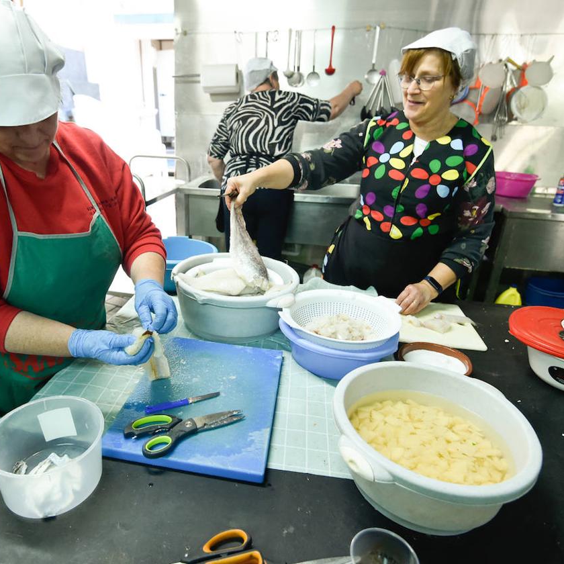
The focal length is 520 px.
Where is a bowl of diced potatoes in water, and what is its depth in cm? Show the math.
Pixel: (434, 446)
Opposite edges: (334, 402), (530, 487)
Span in pixels = √((530 - 334)² + (487 - 402)²) = 214 px
Real span ≈ 33.7 cm
Distance = focal length · real span / span in pixels = 520 · 33.7 / 214 = 81.9 cm
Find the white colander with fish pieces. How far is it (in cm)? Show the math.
Pixel: (348, 306)
Opposite edges: (280, 311), (399, 322)
Span in pixels = √((399 - 280)² + (322 - 311)²) = 120 px
Real span ≈ 28.2 cm
Distance = focal length · real span / span in pixels = 520 · 28.2 / 120 = 122.2 cm
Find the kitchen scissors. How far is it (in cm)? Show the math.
Pixel: (174, 428)
Opposite edges: (123, 435), (242, 415)
Span in pixels = √((242 - 123)² + (435 - 415)²) = 121 px
Real span ≈ 21.5 cm
Distance = focal length · real span / span in pixels = 520 · 21.5 / 121 = 92.4 cm
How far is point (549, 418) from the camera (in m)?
1.005
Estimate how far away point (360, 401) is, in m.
0.896
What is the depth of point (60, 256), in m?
1.146
